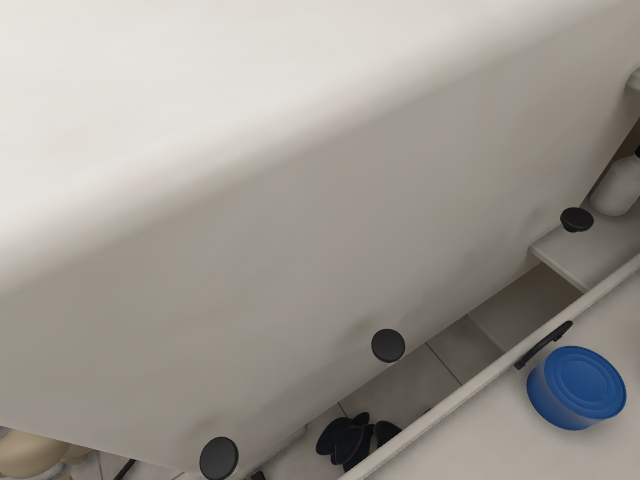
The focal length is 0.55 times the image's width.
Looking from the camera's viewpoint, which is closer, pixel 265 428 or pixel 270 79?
pixel 270 79

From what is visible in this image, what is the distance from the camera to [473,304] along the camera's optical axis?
1.178 metres

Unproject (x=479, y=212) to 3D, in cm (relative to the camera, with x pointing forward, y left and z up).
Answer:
(70.4, -31.0, 5.3)

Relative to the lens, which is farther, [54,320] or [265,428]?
[265,428]

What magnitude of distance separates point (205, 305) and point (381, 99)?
12.35 inches

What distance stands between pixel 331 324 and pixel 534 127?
484 millimetres

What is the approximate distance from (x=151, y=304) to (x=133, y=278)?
0.049 m

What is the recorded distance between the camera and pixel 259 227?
40.4cm

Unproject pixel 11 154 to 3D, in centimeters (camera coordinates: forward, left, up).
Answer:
(33.7, 28.7, 8.0)

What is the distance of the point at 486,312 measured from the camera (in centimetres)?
155.2

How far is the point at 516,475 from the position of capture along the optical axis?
724 millimetres

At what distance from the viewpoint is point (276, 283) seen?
1.624 ft

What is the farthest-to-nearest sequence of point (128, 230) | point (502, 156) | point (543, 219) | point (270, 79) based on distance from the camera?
point (543, 219) > point (502, 156) > point (270, 79) > point (128, 230)

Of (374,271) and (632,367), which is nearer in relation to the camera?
(374,271)

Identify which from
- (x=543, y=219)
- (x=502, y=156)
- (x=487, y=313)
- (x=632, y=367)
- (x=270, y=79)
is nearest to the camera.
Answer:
(x=270, y=79)

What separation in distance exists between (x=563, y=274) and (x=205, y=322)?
38.66 inches

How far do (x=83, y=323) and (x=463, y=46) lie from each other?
1.636 feet

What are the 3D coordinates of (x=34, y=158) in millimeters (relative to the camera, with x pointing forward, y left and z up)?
(329, 259, 74)

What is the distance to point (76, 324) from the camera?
0.357 m

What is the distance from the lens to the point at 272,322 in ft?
1.838

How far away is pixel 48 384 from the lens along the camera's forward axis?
391 mm

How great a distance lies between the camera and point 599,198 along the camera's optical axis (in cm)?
107.7

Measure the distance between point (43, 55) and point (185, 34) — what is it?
0.188 meters
